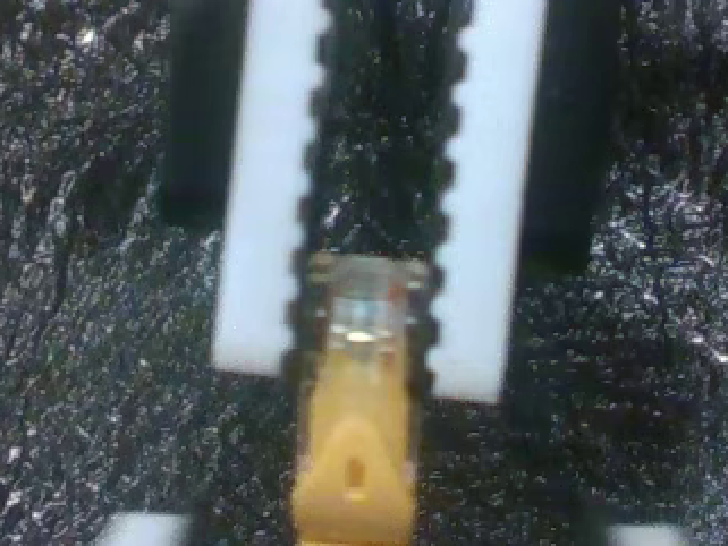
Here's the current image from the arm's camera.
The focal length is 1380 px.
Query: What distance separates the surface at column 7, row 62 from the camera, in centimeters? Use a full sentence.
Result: The distance between the lens and the surface at column 7, row 62 is 40.5 cm.
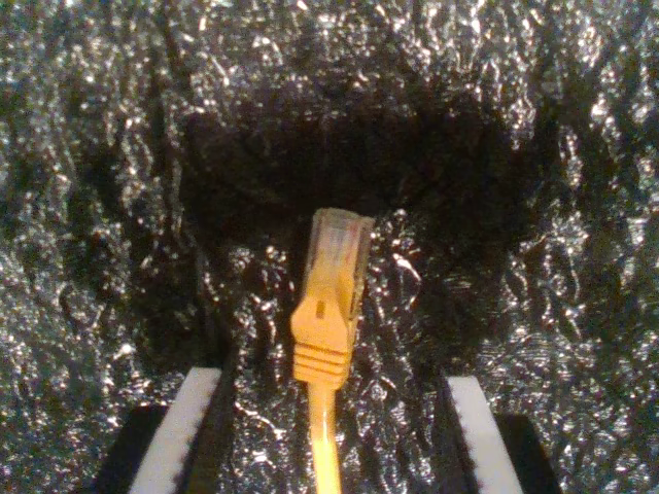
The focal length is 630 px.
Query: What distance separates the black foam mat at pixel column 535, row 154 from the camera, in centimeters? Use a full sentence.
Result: The distance between the lens and the black foam mat at pixel column 535, row 154 is 13.0 cm.
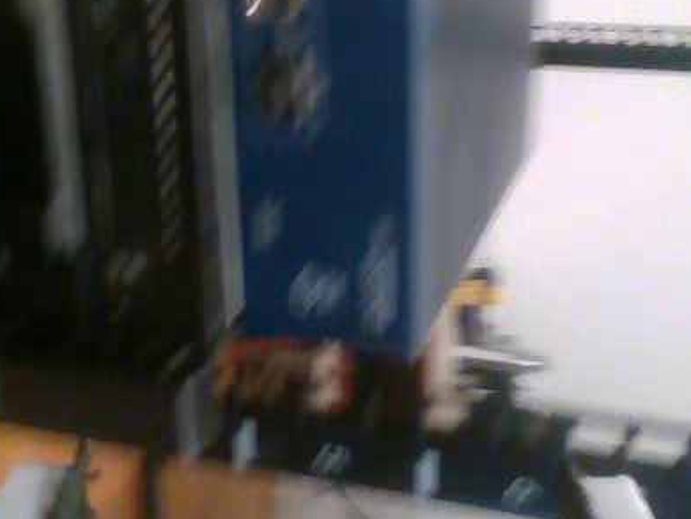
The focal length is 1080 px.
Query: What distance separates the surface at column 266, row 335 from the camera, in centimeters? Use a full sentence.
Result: The distance between the lens and the surface at column 266, row 335 is 22.6 cm.
